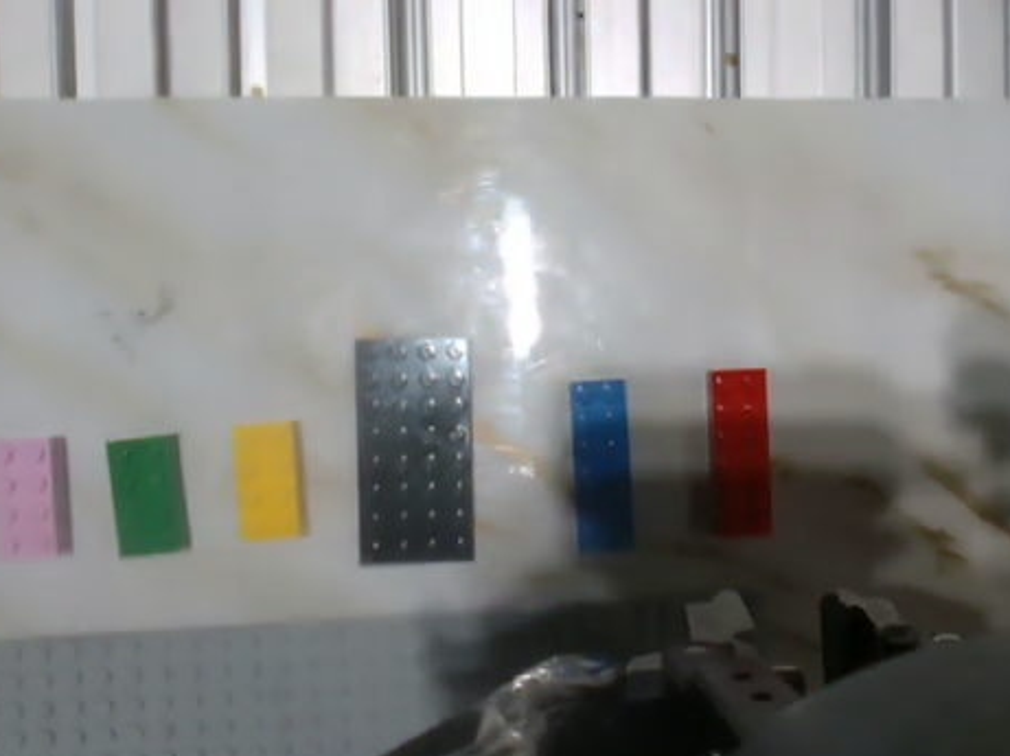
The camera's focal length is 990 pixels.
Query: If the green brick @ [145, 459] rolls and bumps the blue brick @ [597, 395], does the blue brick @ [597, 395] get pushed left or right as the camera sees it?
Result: right
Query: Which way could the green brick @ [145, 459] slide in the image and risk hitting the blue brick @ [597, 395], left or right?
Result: right
